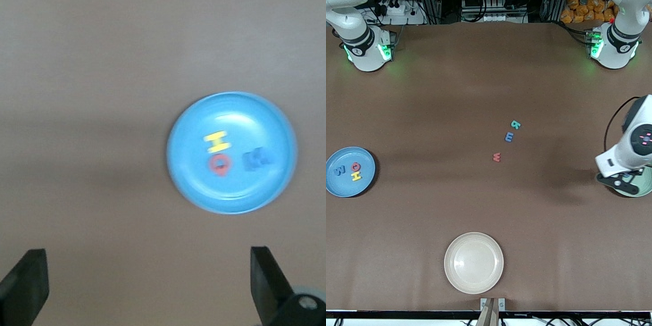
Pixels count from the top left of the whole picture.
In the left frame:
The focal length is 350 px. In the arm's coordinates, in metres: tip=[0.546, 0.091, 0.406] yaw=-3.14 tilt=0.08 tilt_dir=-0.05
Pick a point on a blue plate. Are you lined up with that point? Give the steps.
Blue plate: pixel (184, 169)
Where the gripper would land: (183, 135)
Error right in the picture ≈ 0.000 m
Error up in the picture ≈ -0.056 m
Picture right, in the arm's axes = (cos(yaw), sin(yaw)) = (cos(-3.14), sin(-3.14)) = (-1.000, -0.002)
Picture up, in the arm's axes = (-sin(yaw), cos(yaw)) = (0.002, -1.000)
Move = error right × picture right + error up × picture up = 0.000 × (-1.000, -0.002) + (-0.056) × (0.002, -1.000) = (0.000, 0.056) m
New position = tip + move = (0.546, 0.091) + (0.000, 0.056) = (0.546, 0.147) m
Length of the move = √(0.000² + 0.056²) = 0.056 m
Lined up (within 0.02 m)? 0.056 ≥ 0.02, so no
